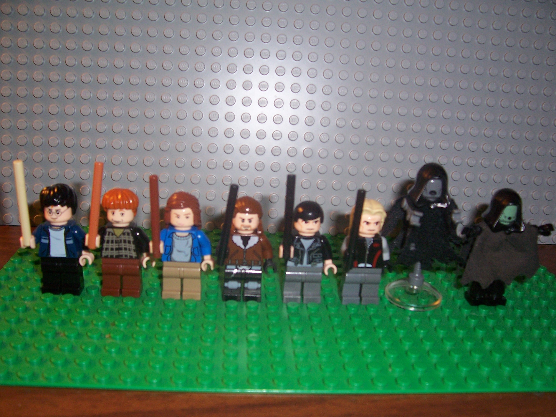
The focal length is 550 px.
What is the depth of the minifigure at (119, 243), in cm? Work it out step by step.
Endpoints: (123, 188), (123, 296)
Physical size ~ 4.1 cm
Size in the image = 296 - 188 = 108 px
Distance = focal length * physical size / size in the image = 550 * 4.1 / 108 = 20.9 cm
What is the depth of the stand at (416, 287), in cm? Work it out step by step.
Endpoints: (414, 264), (440, 304)
Physical size ~ 2.0 cm
Size in the image = sqrt((440 - 414)**2 + (304 - 264)**2) = 48 px
Distance = focal length * physical size / size in the image = 550 * 2.0 / 48 = 22.9 cm
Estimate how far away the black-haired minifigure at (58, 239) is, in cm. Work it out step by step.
Endpoints: (45, 187), (74, 294)
Physical size ~ 4.3 cm
Size in the image = sqrt((74 - 45)**2 + (294 - 187)**2) = 111 px
Distance = focal length * physical size / size in the image = 550 * 4.3 / 111 = 21.3 cm
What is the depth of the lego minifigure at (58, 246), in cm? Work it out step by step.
Endpoints: (47, 186), (76, 295)
Physical size ~ 4.3 cm
Size in the image = sqrt((76 - 47)**2 + (295 - 186)**2) = 113 px
Distance = focal length * physical size / size in the image = 550 * 4.3 / 113 = 20.9 cm
